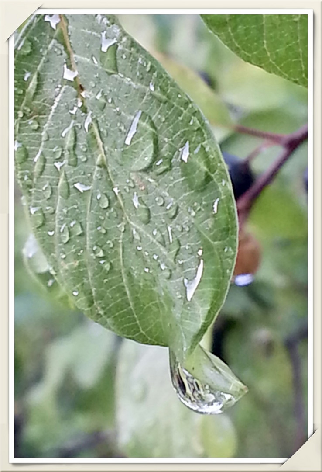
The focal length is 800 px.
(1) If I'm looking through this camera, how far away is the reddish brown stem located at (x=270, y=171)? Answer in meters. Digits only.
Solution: 0.128
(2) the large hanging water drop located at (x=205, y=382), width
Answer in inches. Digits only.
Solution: 0.3
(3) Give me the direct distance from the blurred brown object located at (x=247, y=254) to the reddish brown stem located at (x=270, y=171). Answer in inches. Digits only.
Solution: 0.6
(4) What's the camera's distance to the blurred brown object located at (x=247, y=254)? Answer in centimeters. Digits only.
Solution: 12.4
